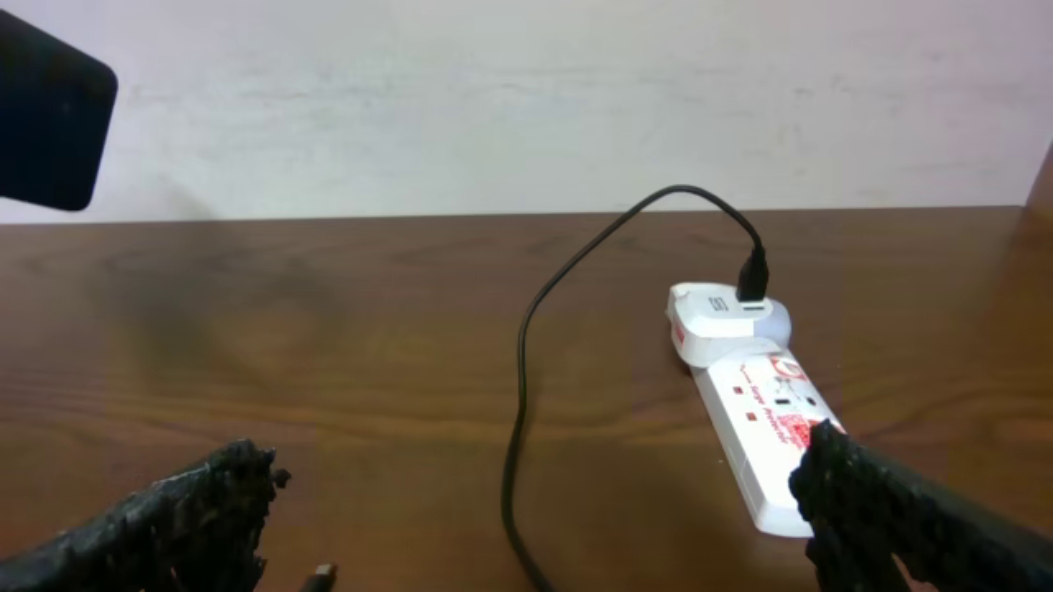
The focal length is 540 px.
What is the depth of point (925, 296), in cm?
43.5
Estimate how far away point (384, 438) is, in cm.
33.0
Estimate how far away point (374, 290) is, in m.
0.483
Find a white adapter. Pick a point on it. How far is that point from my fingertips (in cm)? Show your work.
Where the fingertips would meet: pixel (520, 489), depth ≈ 9.5 cm
White adapter: pixel (765, 405), depth ≈ 29.9 cm
Ahead = object depth − fingertip depth = 29.9 − 9.5 = 20.4 cm
Right of the fingertips ≈ 13.8 cm
Down from the fingertips ≈ 2.8 cm
Total distance = √(ahead² + right² + down²) = √(20.4² + 13.8² + 2.8²) = 24.8 cm
